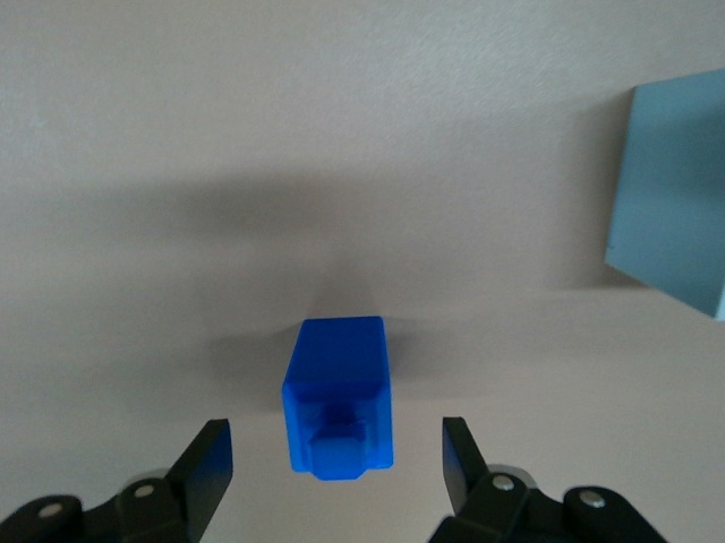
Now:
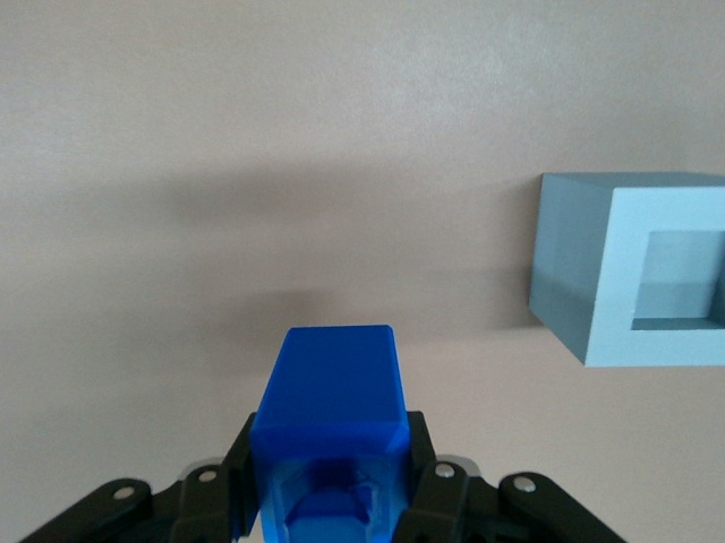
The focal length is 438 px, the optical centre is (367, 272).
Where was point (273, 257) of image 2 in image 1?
[289, 191]
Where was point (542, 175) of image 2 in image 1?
[633, 89]
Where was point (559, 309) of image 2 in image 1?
[662, 253]
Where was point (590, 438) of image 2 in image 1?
[666, 428]
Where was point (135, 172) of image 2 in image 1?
[114, 74]
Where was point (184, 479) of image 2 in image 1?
on the gripper
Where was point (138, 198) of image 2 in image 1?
[119, 110]
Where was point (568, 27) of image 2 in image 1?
out of view
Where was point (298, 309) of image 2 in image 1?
[318, 260]
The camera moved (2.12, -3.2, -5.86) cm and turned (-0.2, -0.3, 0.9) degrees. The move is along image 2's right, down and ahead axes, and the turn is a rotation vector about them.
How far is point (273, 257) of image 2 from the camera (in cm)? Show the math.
Same point in image 1: (289, 191)
Lens distortion: small
Without the rotation = (289, 191) rotated by (0.2, 0.3, -0.9) degrees = (290, 191)
Shift in y = 191 − 257 = -66 px
Pixels from centre = 191 − 272 = -81 px
Depth = (focal length × move down − pixels from centre × move ahead) ÷ shift = (438 × (-3.2) − (-81) × (-5.86)) ÷ (-66) = (-1401.6 − 474.66) ÷ (-66) = -1876.26 ÷ (-66) = 28.4 cm
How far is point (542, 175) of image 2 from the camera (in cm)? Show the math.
Same point in image 1: (633, 89)
Lens distortion: small
Without the rotation = (633, 89) rotated by (0.2, 0.3, -0.9) degrees = (634, 82)
Shift in y = 82 − 175 = -93 px
Pixels from centre = 82 − 272 = -190 px
Depth = (focal length × move down − pixels from centre × move ahead) ÷ shift = (438 × (-3.2) − (-190) × (-5.86)) ÷ (-93) = (-1401.6 − 1113.4) ÷ (-93) = -2515 ÷ (-93) = 27.0 cm
